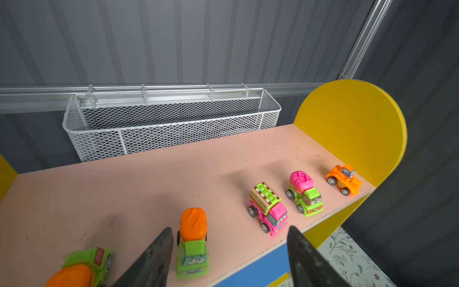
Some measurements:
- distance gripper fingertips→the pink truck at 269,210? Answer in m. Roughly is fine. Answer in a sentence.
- The distance from the fingertips to the pink truck at 269,210 is 0.10 m.
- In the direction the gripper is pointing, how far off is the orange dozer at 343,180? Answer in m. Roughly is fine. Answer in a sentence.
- The remaining forward travel before the fingers are even with the orange dozer at 343,180 is 0.14 m.
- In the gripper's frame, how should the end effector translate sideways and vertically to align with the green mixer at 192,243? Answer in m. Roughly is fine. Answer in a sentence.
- To center the green mixer at 192,243 on the tool axis, the gripper moves 0.03 m to the left and 0.05 m down.
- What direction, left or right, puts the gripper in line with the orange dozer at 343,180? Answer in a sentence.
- The orange dozer at 343,180 lies to the gripper's right.
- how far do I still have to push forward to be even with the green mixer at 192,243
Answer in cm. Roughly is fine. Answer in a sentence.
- To be level with the green mixer at 192,243, the gripper must still advance 3 cm.
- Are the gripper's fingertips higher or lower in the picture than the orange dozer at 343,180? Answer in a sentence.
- The gripper's fingertips are lower in the picture.
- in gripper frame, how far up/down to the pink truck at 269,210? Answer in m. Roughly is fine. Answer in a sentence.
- For the arm to point straight at the pink truck at 269,210, its up/down shift in the end effector's frame is 0.06 m down.
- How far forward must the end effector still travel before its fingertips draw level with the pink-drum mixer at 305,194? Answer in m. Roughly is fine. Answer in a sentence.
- Looking down the gripper's axis, the fingertips are behind the pink-drum mixer at 305,194 by 0.10 m.
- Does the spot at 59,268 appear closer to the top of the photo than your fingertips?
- No.
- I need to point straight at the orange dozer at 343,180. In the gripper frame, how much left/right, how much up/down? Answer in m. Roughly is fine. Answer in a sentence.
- To center the orange dozer at 343,180 on the tool axis, the gripper moves 0.18 m to the right and 0.07 m down.
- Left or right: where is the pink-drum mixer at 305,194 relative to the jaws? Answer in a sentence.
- With respect to the fingers, the pink-drum mixer at 305,194 is located on the right.
